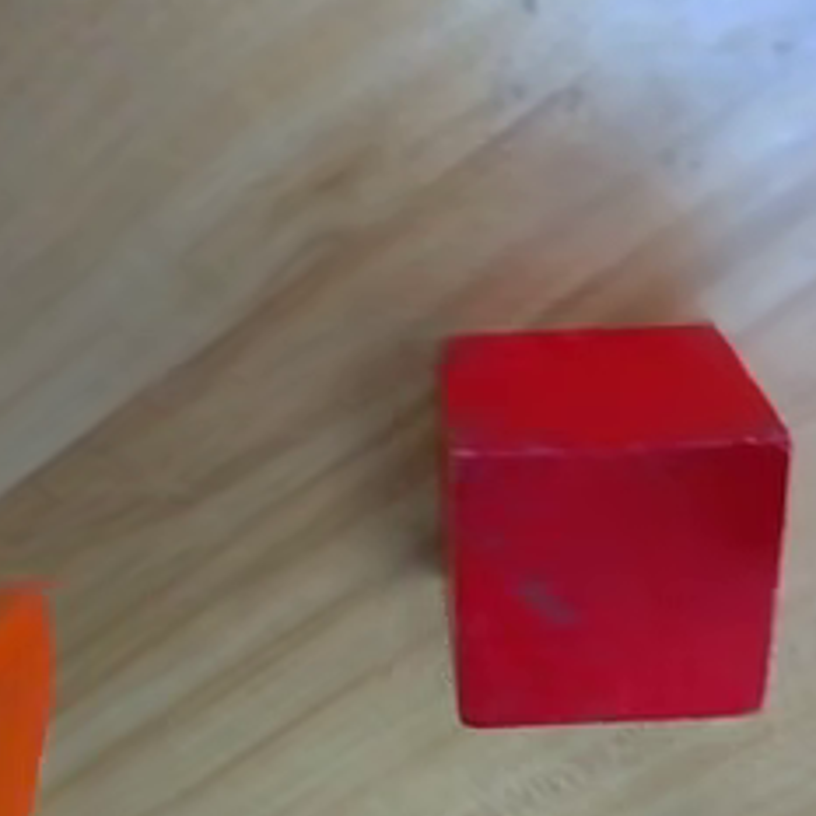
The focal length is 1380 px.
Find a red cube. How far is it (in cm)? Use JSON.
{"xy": [614, 523], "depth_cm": 16.6}
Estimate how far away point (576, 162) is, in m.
0.186
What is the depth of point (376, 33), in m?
0.178
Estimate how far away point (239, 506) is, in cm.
21.0
